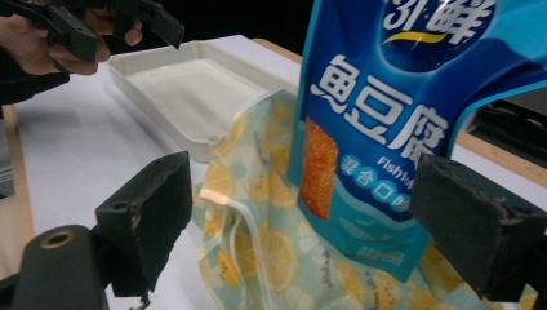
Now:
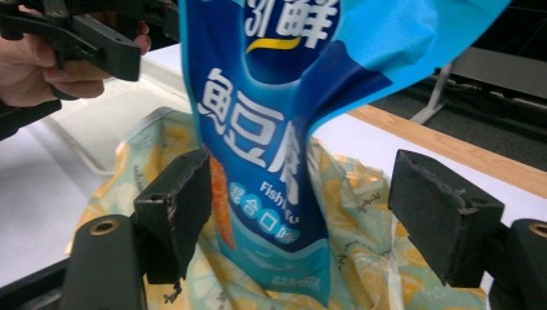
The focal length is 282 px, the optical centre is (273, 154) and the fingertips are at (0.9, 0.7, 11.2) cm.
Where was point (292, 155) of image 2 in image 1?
[431, 132]
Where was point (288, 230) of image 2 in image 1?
[406, 199]
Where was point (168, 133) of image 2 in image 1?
[275, 109]
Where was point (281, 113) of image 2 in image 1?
[411, 97]
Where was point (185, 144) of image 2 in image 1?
[279, 122]
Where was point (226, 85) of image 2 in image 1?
[349, 71]
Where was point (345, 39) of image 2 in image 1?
[504, 37]
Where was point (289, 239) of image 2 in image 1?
[404, 208]
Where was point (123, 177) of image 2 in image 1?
[243, 140]
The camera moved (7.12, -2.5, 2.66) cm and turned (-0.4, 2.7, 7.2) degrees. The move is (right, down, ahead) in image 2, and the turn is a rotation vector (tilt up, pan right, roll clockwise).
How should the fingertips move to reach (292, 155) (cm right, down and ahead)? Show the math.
In image 1: (431, 132)
Lens distortion: small
Corrected for the turn = (431, 132) rotated by (0.4, -2.7, -7.2) degrees = (410, 112)
Disparity in x = 410 - 292 = 118 px
Pixels from centre = 410 - 273 = 137 px
Depth = (focal length * move right - pixels from centre * move ahead) / disparity = (282 * 7.12 - 137 * 2.66) / 118 = (2007.84 - 364.42) / 118 = 1643.42 / 118 = 13.9 cm
Right of the camera = (x - centre x) * depth / focal length = (292 - 273) * 13.9 / 282 = 0.9 cm
Down from the camera = (y - centre y) * depth / focal length = (155 - 154) * 13.9 / 282 = 0.0 cm
From the fingertips = (right, down, depth) - fingertips = (0.9, 0.0, 13.9) - (0.9, 0.7, 11.2) = (0.0, -0.7, 2.7) cm
Would the fingertips close on that exact spot? no
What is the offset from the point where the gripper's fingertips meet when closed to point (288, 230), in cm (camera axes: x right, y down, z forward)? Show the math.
In image 1: (406, 199)
Lens distortion: small
Corrected for the turn = (406, 199) rotated by (0.4, -2.7, -7.2) degrees = (394, 180)
Disparity in x = 394 - 288 = 106 px
Pixels from centre = 394 - 273 = 121 px
Depth = (focal length * move right - pixels from centre * move ahead) / disparity = (282 * 7.12 - 121 * 2.66) / 106 = (2007.84 - 321.86) / 106 = 1685.98 / 106 = 15.9 cm
Right of the camera = (x - centre x) * depth / focal length = (288 - 273) * 15.9 / 282 = 0.8 cm
Down from the camera = (y - centre y) * depth / focal length = (230 - 154) * 15.9 / 282 = 4.3 cm
From the fingertips = (right, down, depth) - fingertips = (0.8, 4.3, 15.9) - (0.9, 0.7, 11.2) = (-0.1, 3.6, 4.7) cm
Would the fingertips close on that exact spot? no
